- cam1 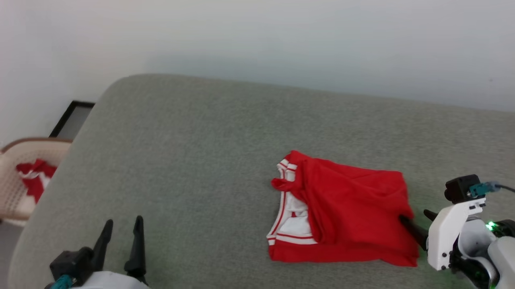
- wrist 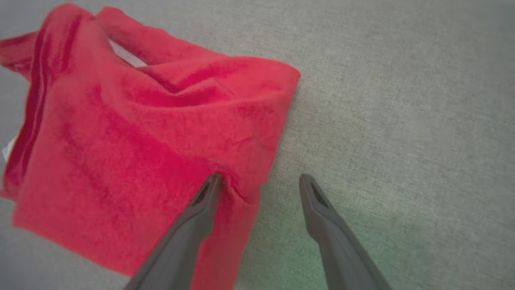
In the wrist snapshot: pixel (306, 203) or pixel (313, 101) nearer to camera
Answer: pixel (306, 203)
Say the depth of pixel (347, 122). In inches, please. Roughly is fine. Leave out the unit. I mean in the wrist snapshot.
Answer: 6
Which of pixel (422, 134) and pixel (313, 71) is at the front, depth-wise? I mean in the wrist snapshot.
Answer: pixel (422, 134)
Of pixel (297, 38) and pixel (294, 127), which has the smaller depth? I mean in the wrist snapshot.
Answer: pixel (294, 127)
